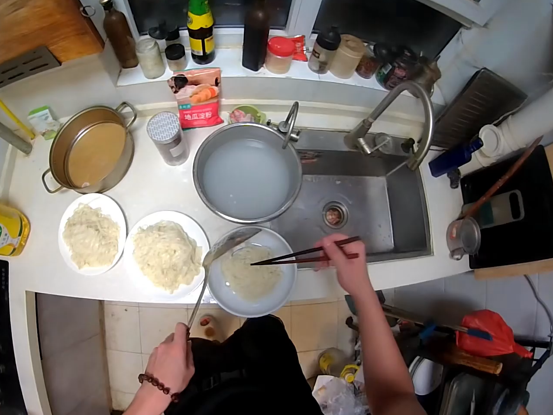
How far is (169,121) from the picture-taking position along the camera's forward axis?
1.938 ft

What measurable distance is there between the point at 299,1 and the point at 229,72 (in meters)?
0.29

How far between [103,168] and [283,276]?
0.65 m

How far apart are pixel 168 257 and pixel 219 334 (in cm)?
89.6

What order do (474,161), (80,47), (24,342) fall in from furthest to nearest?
(474,161)
(24,342)
(80,47)

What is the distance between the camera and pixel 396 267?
805 mm

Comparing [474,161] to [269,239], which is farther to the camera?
[474,161]

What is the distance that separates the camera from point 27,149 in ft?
2.10

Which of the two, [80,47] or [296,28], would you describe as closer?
[80,47]

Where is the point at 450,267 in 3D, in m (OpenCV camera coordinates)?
(0.658, 0.210, 0.817)

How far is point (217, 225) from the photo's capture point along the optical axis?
28.26 inches

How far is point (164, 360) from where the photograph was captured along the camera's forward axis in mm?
346

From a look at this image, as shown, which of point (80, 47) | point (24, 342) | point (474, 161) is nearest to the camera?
point (80, 47)

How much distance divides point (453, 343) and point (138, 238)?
3.412 feet

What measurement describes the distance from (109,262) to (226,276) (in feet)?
1.08

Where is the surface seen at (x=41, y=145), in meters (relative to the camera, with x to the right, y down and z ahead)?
(-0.831, -0.237, 0.660)

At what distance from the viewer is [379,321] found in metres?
0.41

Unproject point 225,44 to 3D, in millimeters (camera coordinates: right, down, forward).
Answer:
(-135, -489, 678)

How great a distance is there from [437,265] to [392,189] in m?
0.39

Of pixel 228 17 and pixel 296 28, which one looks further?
pixel 228 17

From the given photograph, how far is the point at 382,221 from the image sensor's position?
3.462 feet

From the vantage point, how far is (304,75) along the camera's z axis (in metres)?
0.71

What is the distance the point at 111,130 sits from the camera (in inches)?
28.54
